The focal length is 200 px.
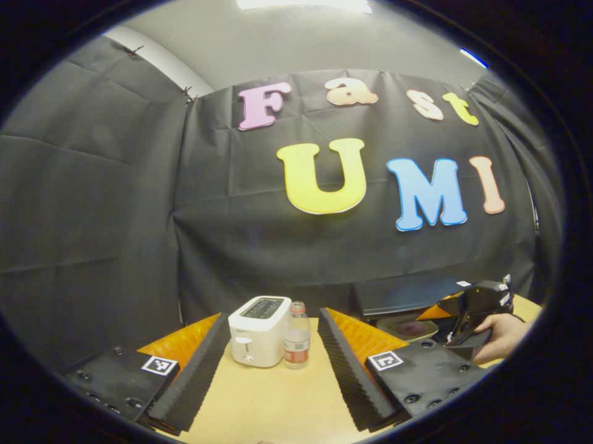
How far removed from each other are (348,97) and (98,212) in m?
1.206

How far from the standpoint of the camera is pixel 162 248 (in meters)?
0.661

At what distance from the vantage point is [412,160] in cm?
71.0

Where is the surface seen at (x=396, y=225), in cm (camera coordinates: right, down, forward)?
(39.1, 1.3, 69.7)

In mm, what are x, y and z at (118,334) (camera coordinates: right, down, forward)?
(-571, 436, 343)

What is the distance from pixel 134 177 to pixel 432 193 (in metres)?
1.208

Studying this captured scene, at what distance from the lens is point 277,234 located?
2.462ft

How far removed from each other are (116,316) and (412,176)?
126.0cm

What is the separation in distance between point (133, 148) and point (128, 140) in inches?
2.09

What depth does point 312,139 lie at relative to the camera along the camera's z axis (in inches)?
31.16

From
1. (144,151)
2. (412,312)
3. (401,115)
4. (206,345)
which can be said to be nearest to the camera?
(206,345)

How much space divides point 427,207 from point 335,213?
399 mm

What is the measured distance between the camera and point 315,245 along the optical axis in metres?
0.734

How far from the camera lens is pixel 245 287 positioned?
75.0cm

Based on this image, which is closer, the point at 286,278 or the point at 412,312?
the point at 412,312

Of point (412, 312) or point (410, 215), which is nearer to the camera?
point (412, 312)

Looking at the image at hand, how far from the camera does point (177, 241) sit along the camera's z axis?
0.753 metres

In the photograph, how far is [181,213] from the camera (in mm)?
777

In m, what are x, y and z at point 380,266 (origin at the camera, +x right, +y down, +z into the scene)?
(0.325, 0.188, 0.688)

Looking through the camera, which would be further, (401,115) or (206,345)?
(401,115)

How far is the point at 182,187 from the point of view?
81.0cm

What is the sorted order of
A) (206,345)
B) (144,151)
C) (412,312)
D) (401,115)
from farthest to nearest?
1. (401,115)
2. (144,151)
3. (412,312)
4. (206,345)

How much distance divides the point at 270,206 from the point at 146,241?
20.32 inches
